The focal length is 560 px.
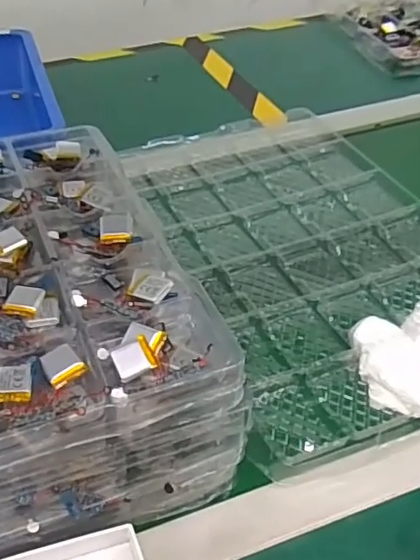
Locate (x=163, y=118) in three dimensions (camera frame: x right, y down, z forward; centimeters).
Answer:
(-6.5, -21.5, 78.9)

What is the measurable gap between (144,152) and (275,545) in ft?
1.558

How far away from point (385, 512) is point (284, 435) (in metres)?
0.086

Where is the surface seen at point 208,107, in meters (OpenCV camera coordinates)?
(-0.006, -0.234, 0.818)

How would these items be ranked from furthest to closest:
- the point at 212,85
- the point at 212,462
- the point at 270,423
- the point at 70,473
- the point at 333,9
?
the point at 333,9
the point at 212,85
the point at 270,423
the point at 212,462
the point at 70,473

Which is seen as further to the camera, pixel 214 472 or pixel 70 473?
pixel 214 472

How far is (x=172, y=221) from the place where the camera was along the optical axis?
1.991 ft

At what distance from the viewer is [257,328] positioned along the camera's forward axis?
505 millimetres

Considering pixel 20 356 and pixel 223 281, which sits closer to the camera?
pixel 20 356

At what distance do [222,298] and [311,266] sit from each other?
3.98 inches

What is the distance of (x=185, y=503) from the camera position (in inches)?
15.05

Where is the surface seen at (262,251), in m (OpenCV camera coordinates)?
(0.050, -0.027, 0.587)

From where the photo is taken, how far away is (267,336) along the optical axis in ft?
1.636

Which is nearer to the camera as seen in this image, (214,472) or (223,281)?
(214,472)

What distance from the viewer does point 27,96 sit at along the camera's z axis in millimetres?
798

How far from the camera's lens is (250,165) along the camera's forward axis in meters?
0.699

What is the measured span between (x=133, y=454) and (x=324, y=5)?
995 mm

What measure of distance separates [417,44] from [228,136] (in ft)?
1.363

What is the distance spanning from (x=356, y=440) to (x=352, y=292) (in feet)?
0.552

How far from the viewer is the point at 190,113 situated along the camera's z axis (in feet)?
2.630

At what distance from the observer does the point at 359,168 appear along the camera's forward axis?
69.7cm

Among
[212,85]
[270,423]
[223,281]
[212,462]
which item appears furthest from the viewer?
[212,85]

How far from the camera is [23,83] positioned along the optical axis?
79.7 centimetres
